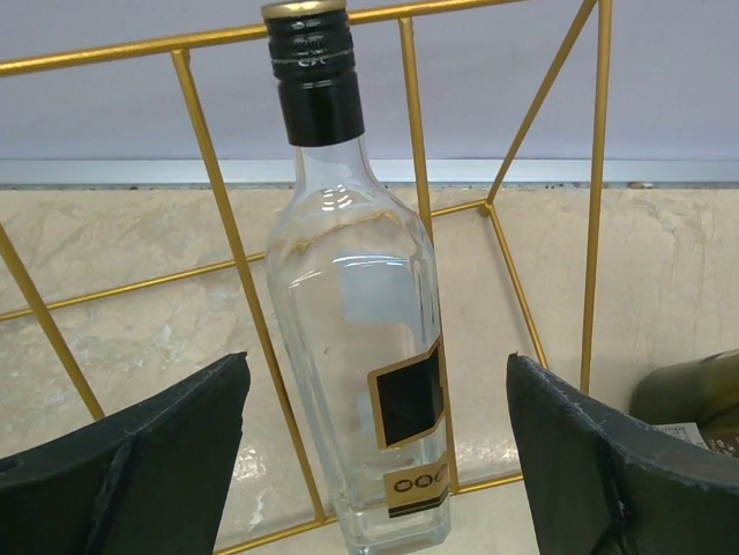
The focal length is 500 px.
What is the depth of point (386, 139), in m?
0.390
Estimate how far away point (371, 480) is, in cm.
24.1
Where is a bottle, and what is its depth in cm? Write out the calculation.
Location: (350, 248)
Edge pixels: (269, 285), (436, 269)
Size in pixels = sqrt((436 - 269)^2 + (285 - 269)^2) = 168 px
True size ≈ 6.8 cm
Depth = focal length * true size / size in pixels = 500 * 6.8 / 168 = 20.2 cm
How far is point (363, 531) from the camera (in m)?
0.267
